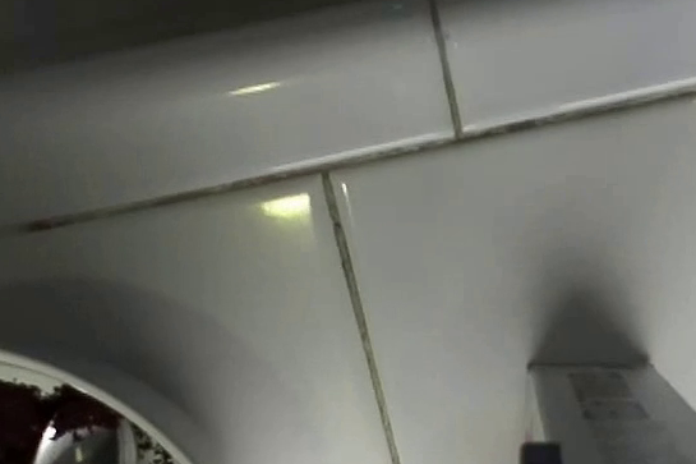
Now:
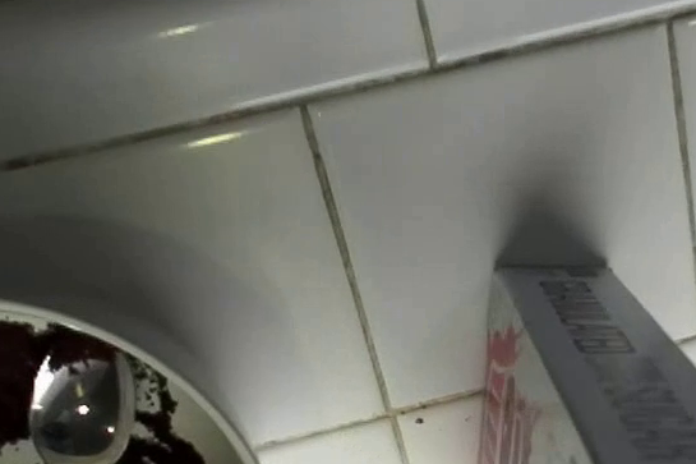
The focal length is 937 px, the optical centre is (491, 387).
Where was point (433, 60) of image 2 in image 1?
[459, 130]
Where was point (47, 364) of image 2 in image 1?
[51, 430]
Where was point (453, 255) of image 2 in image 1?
[477, 331]
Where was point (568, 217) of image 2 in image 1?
[599, 296]
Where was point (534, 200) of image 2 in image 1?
[563, 276]
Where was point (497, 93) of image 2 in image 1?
[525, 165]
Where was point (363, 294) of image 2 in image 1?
[381, 370]
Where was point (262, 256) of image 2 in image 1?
[278, 327]
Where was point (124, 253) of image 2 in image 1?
[139, 320]
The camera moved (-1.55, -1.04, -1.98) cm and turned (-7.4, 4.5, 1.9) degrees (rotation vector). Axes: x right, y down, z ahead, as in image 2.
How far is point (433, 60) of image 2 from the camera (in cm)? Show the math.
Same point in image 1: (459, 130)
Lens distortion: small
Corrected for the turn = (459, 130) rotated by (7.4, -4.5, -1.9) degrees = (371, -5)
Parallax in y = -5 - 60 = -65 px
Pixels from centre = -5 - 387 = -392 px
Depth = (focal length * move down - pixels from centre * move ahead) / parallax = (937 * (-1.04) - (-392) * (-1.98)) / (-65) = (-974.48 - 776.16) / (-65) = -1750.64 / (-65) = 26.9 cm
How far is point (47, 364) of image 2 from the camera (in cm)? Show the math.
Same point in image 1: (51, 430)
Lens distortion: small
Corrected for the turn = (51, 430) rotated by (7.4, -4.5, -1.9) degrees = (-44, 324)
Parallax in x = -44 - 47 = -91 px
Pixels from centre = -44 - 491 = -535 px
Depth = (focal length * move right - pixels from centre * move ahead) / parallax = (937 * (-1.55) - (-535) * (-1.98)) / (-91) = (-1452.35 - 1059.3) / (-91) = -2511.65 / (-91) = 27.6 cm
